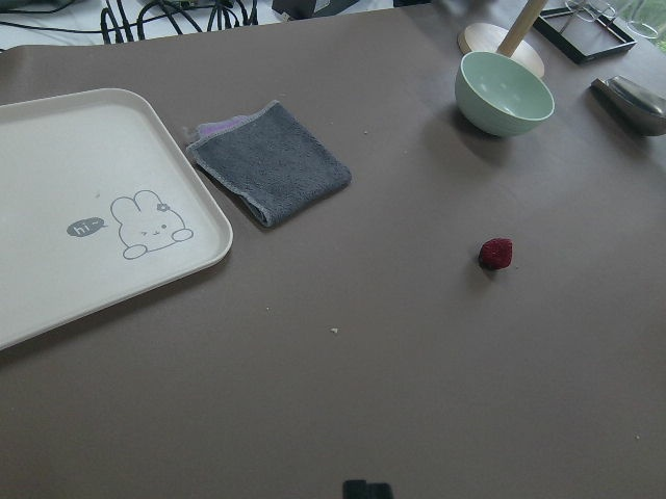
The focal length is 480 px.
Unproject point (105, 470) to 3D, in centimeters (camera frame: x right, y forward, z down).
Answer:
(-14.3, 30.4, 13.8)

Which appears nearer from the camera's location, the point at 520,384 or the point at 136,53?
the point at 520,384

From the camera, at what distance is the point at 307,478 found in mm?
336

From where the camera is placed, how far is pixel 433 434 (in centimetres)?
38.1

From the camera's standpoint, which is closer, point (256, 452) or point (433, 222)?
point (256, 452)

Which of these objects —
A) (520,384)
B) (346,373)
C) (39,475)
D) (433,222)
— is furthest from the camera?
(433,222)

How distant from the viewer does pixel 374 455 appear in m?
0.358

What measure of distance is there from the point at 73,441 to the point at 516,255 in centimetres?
43.9

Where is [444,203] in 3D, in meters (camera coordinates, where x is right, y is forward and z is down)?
(0.124, 0.537, -0.055)

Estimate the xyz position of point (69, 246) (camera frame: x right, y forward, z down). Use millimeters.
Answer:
(-207, 379, -4)

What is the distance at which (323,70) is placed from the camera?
0.609 meters

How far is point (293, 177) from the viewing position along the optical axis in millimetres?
477

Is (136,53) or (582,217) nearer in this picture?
(136,53)

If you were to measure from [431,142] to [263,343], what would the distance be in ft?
1.116

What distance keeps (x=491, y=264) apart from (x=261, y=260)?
232 millimetres

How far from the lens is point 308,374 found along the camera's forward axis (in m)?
0.379

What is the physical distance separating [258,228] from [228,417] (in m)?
0.172

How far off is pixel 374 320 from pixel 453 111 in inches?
13.84

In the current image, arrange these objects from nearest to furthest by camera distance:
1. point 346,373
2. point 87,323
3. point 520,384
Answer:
point 87,323 < point 346,373 < point 520,384

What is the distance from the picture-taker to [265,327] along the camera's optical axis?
0.390m

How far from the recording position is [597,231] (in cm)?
58.9

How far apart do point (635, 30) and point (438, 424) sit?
1035 mm

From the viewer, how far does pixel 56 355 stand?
0.333 meters
